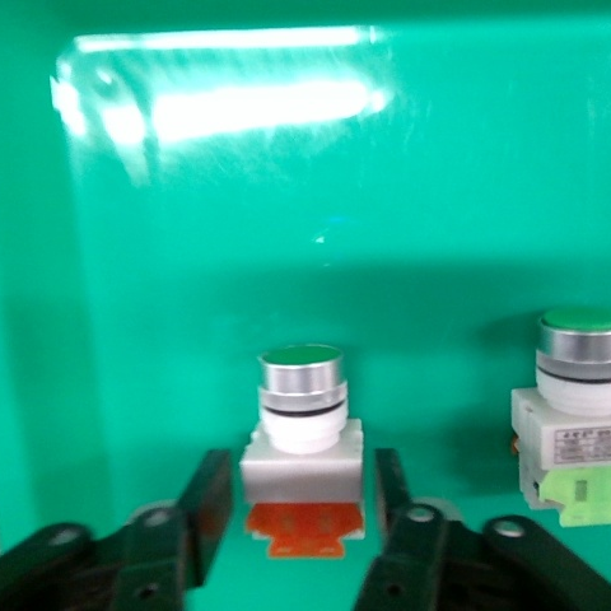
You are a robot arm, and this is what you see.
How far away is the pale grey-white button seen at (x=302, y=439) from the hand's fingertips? It measures 1.0 in.
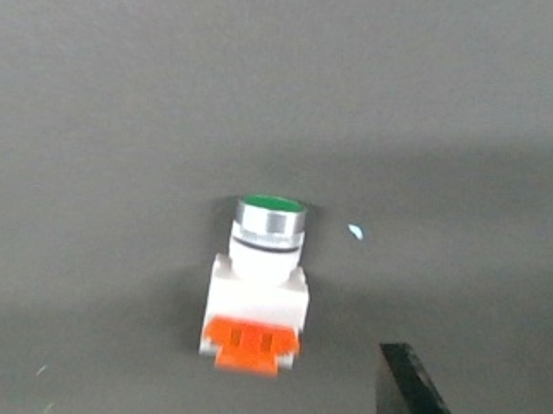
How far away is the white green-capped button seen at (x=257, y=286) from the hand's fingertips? It measures 3.3 in.
